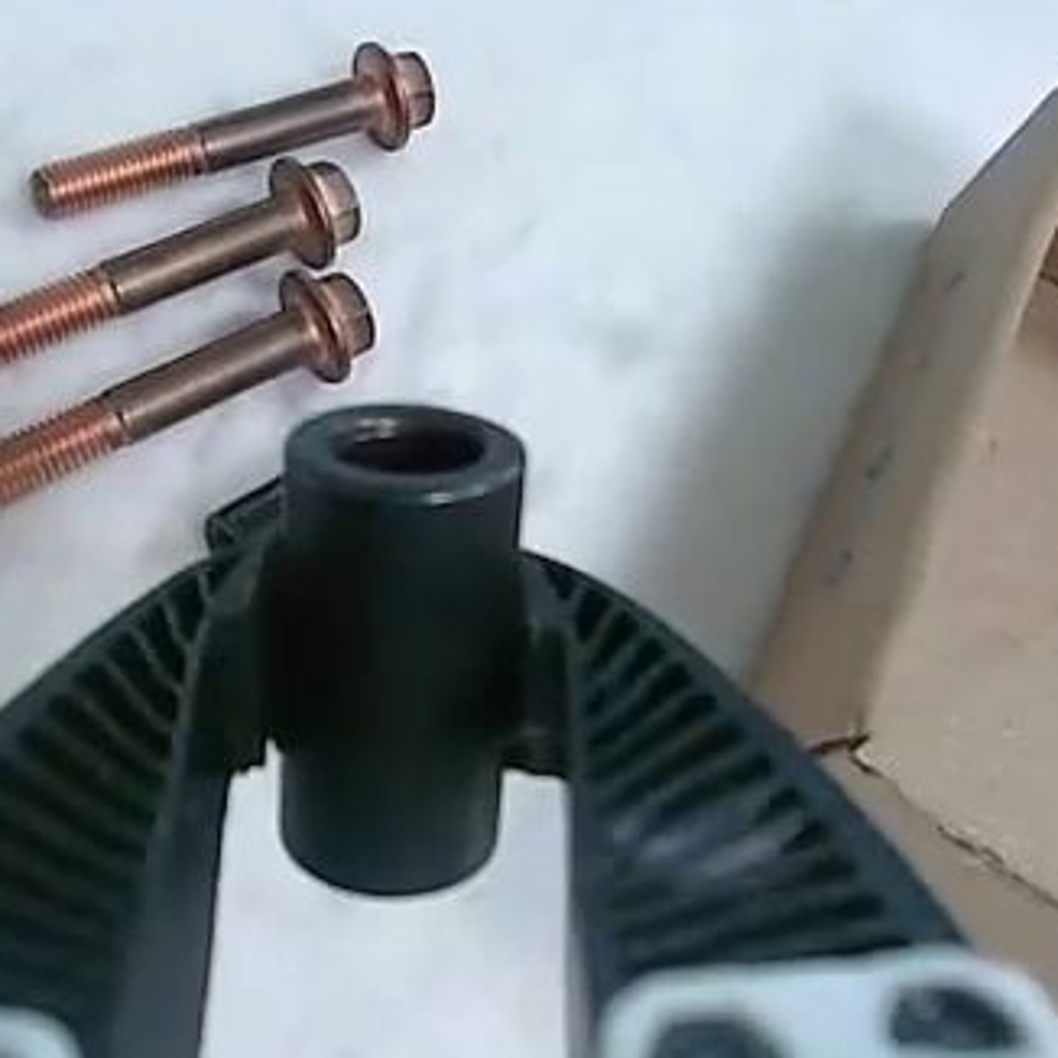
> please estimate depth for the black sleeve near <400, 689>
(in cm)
Approximately 12.2 cm.
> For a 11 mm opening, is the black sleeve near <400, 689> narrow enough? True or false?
False.
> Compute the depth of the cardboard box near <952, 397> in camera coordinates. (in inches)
Around 9.6 in.
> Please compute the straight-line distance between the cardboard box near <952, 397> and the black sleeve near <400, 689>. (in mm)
Estimated: 151 mm.
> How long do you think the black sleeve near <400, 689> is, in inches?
Around 1.7 in long.
